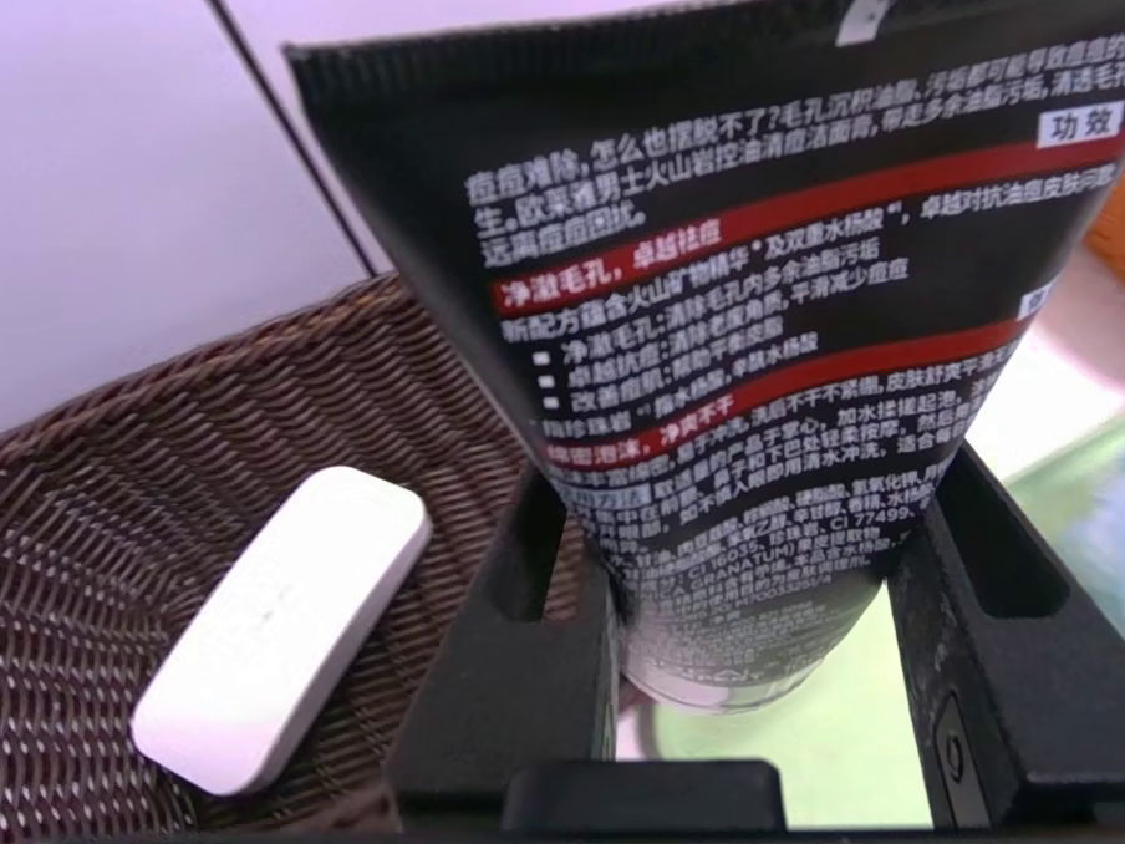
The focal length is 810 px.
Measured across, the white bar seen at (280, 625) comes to 2.5 in.
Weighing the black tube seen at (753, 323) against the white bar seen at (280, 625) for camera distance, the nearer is the black tube.
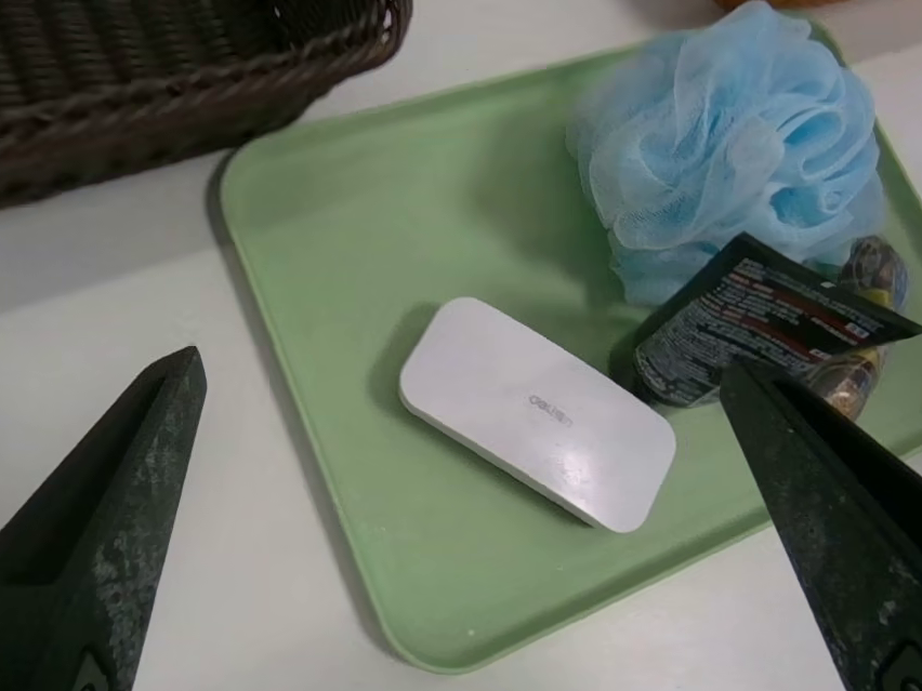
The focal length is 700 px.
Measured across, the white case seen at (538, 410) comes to 2.5 in.
